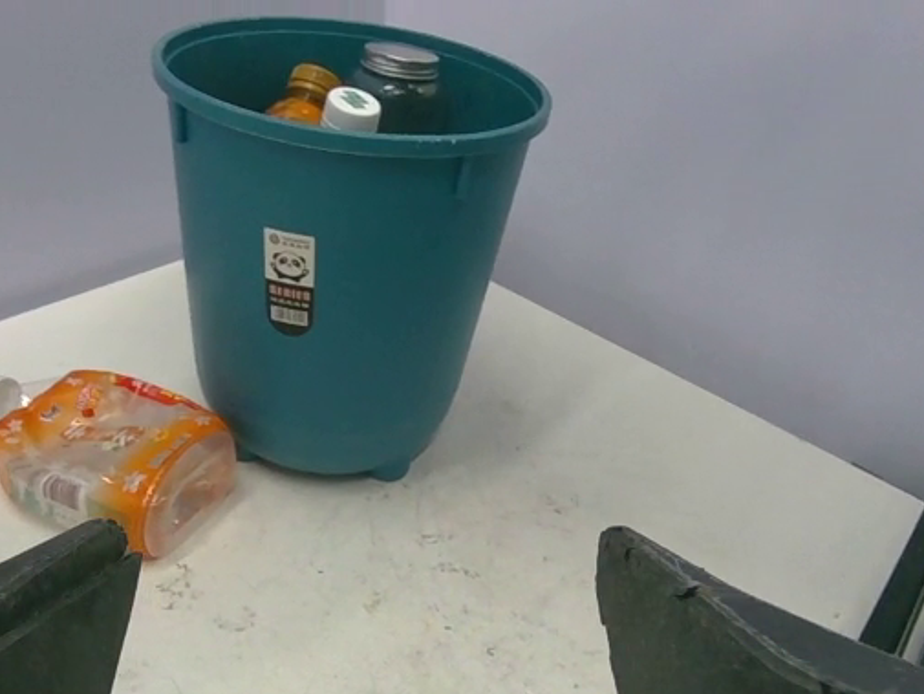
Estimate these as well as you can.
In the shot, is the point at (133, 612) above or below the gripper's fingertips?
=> below
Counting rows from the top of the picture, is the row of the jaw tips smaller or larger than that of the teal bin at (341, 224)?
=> larger
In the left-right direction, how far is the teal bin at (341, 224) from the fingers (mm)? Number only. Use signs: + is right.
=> -24
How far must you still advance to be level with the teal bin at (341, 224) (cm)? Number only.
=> 29
